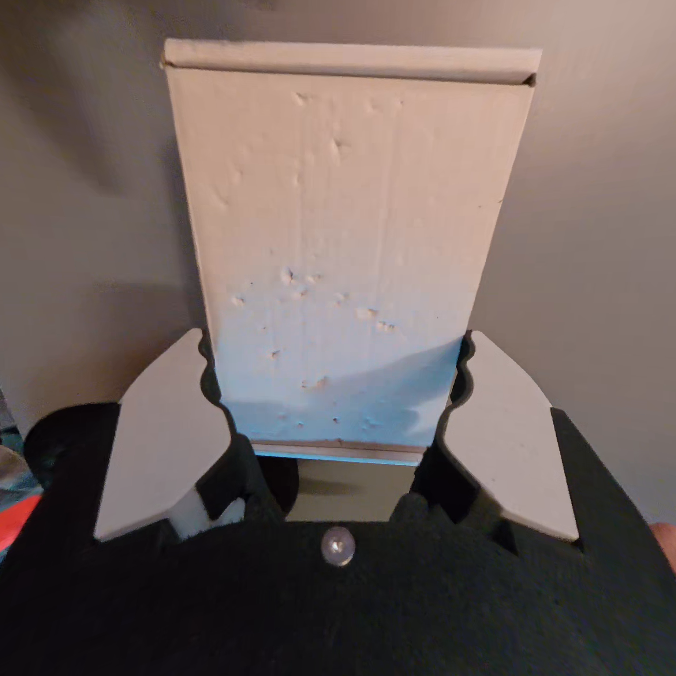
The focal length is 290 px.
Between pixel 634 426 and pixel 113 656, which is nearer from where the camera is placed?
pixel 113 656

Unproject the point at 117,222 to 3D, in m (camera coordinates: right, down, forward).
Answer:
(-0.113, -0.059, 0.152)

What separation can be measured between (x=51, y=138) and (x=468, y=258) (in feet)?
0.63

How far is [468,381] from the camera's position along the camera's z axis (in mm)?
92

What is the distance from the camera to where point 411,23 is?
120mm

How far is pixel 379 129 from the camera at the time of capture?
0.09 metres

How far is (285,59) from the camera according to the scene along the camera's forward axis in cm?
8.3

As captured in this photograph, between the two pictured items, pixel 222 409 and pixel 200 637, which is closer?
pixel 200 637

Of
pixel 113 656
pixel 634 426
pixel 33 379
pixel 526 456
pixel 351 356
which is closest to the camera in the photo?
pixel 113 656

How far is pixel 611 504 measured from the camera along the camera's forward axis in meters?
0.06

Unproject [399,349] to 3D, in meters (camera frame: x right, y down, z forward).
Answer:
(0.026, 0.005, 0.123)

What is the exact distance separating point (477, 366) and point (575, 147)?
4.91 inches

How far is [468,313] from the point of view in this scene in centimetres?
11.6

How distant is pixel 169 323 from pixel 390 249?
14.2 centimetres

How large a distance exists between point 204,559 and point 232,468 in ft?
0.08

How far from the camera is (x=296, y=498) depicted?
25.0 centimetres

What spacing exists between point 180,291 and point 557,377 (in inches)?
9.61

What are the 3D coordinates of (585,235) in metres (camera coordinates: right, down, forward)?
(0.131, -0.054, 0.157)

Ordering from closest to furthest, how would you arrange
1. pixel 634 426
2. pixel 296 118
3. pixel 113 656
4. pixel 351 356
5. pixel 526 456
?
pixel 113 656, pixel 526 456, pixel 296 118, pixel 351 356, pixel 634 426

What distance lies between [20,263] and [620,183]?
314mm

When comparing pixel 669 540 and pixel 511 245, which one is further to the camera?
pixel 511 245

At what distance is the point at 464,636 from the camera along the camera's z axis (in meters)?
0.04

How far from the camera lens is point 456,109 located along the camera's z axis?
87 mm
